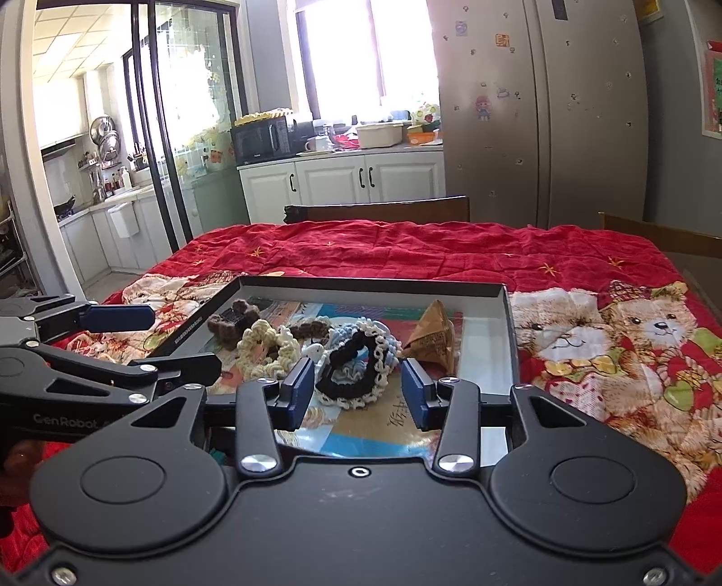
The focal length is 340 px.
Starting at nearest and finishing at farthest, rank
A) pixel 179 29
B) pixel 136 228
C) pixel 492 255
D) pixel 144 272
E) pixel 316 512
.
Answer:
pixel 316 512 → pixel 492 255 → pixel 179 29 → pixel 136 228 → pixel 144 272

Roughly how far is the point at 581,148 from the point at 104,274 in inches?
164.07

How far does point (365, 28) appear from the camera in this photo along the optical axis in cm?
176.5

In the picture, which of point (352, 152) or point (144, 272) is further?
point (144, 272)

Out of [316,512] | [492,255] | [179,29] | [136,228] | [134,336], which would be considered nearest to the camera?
[316,512]

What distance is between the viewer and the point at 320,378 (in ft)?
0.859

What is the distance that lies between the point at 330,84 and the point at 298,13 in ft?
2.172

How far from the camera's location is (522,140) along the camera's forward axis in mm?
1120

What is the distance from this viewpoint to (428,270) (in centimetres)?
43.9

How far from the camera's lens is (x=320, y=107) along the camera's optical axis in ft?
7.098

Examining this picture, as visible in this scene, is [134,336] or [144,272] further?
[144,272]

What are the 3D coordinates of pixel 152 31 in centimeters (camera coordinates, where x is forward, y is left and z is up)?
(120.7, 117.0, 142.7)

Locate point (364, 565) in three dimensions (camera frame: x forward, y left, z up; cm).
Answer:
(3.4, -0.1, -3.8)

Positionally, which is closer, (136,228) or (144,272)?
(136,228)

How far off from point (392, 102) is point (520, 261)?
1.871 metres

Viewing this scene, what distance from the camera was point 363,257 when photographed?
1.637ft

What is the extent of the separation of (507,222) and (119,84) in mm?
4111

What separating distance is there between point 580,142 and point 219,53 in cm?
234.1

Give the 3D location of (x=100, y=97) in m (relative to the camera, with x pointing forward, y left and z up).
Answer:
(2.521, 2.974, 2.148)

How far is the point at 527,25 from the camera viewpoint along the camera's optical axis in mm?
874

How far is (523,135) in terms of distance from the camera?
1.110 metres

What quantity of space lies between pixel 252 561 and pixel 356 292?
0.339m

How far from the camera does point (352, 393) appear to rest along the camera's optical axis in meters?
0.248
